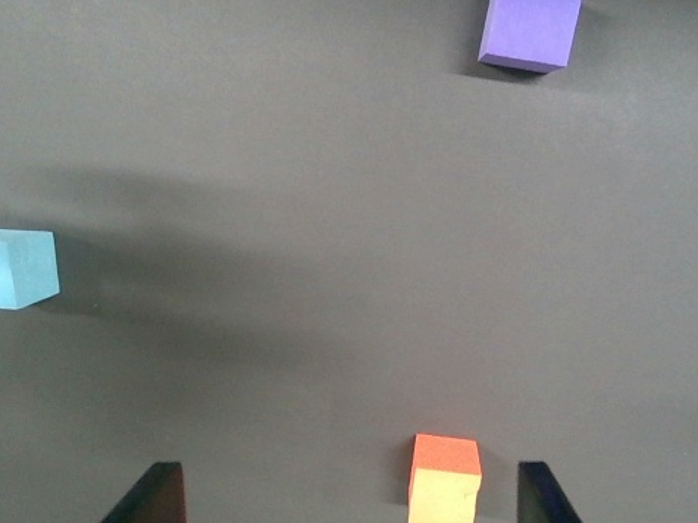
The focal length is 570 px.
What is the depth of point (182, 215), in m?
0.532
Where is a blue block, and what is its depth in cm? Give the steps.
Location: (3, 266)
Opposite edges: (4, 229), (4, 309)
Apparent size = 309 − 229 = 80 px
True size ≈ 7.4 cm
Distance = focal length × true size / apparent size = 570 × 7.4 / 80 = 52.7 cm
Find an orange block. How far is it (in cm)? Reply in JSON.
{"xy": [444, 481], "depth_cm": 51.9}
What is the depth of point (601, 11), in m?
0.464
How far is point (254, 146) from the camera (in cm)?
51.1
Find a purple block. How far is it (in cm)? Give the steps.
Location: (531, 21)
Opposite edges: (487, 13), (575, 29)
Apparent size = √((575 − 487)² + (29 − 13)²) = 89 px
True size ≈ 6.6 cm
Distance = focal length × true size / apparent size = 570 × 6.6 / 89 = 42.3 cm
